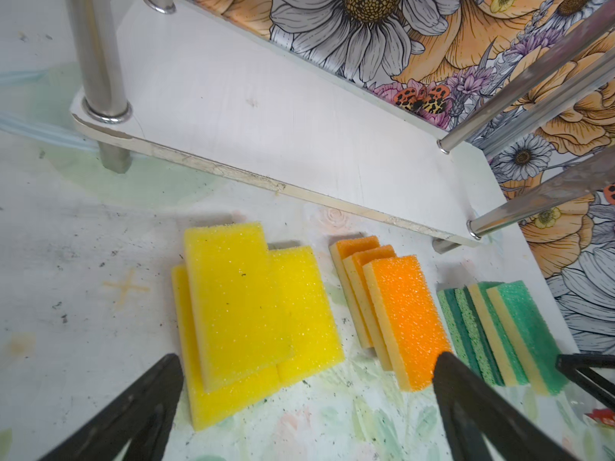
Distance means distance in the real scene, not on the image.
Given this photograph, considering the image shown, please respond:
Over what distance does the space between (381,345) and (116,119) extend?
11.80 inches

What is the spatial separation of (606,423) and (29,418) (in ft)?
2.333

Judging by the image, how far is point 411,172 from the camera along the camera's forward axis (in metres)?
0.371

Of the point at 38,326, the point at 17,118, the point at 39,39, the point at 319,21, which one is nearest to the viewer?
the point at 38,326

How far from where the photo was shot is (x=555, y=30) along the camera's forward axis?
0.521 m

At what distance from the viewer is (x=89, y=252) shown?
0.693ft

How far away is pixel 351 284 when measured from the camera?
0.293 meters

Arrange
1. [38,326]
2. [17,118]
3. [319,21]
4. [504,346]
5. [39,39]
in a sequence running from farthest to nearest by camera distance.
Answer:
[319,21] → [504,346] → [39,39] → [17,118] → [38,326]

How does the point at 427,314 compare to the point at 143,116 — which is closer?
the point at 143,116

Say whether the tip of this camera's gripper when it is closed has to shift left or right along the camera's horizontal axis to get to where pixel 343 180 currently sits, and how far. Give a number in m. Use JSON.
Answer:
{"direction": "right", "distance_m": 0.041}

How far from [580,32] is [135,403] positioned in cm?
52.1

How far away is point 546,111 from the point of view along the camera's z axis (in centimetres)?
66.5

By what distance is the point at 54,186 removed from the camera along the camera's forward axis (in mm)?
217

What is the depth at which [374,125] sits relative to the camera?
37.7 centimetres

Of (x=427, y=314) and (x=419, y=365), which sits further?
(x=427, y=314)

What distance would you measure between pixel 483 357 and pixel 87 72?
478mm

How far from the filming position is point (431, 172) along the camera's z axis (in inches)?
15.77

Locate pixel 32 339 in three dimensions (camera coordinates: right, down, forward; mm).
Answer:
(-185, 68, 178)

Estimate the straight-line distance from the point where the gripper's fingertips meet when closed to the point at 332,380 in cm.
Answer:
19.3

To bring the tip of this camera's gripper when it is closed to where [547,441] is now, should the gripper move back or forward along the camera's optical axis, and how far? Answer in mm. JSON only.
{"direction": "back", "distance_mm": 37}

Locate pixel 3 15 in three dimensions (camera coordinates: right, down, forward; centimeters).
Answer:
(-30.5, -20.2, 25.4)

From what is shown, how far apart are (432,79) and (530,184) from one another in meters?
0.400

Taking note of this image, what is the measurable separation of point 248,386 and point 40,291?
0.539ft

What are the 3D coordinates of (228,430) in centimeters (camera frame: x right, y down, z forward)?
(-6.2, 14.6, 20.8)

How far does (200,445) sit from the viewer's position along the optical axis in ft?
0.644

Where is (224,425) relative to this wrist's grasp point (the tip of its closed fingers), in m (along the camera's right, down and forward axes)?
(-0.065, 0.094, 0.112)

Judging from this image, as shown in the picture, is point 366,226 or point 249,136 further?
point 366,226
